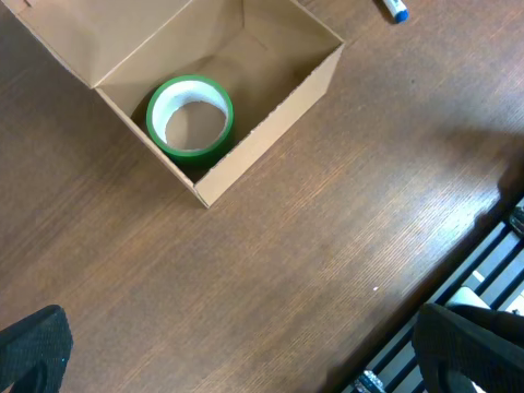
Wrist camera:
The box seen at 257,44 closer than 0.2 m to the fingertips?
no
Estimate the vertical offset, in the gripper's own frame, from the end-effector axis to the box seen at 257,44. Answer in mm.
Shift 50 mm up.
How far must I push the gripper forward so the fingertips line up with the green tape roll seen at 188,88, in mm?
It's 326 mm.
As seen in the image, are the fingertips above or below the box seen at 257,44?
The fingertips appear below the box seen at 257,44 in the image.
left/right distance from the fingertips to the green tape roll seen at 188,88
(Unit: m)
0.063 m left, roughly.
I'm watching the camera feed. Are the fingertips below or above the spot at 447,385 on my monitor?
The fingertips appear above the spot at 447,385 in the camera image.
